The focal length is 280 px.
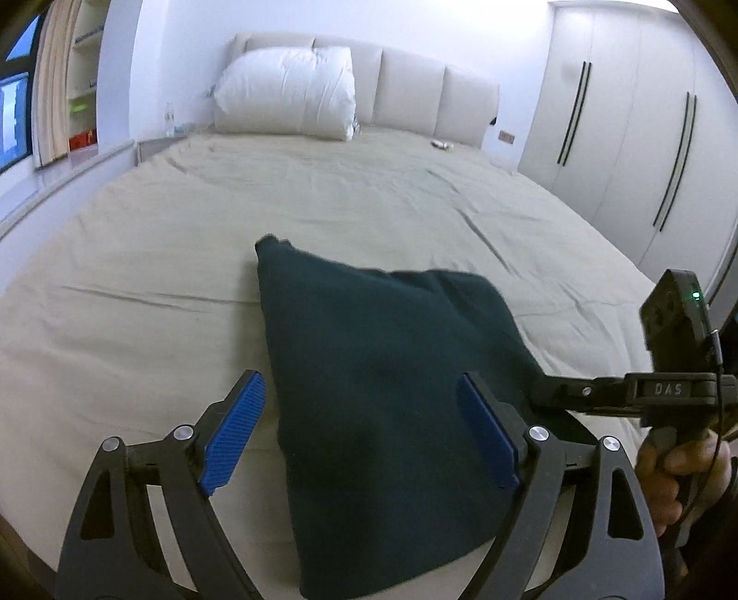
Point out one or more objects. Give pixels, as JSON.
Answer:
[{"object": "beige bed sheet", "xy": [162, 259]}, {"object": "dark green garment", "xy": [388, 393]}, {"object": "padded headboard", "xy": [415, 88]}, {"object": "white pillow", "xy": [286, 93]}]

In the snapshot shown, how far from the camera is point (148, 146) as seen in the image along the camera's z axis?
1164mm
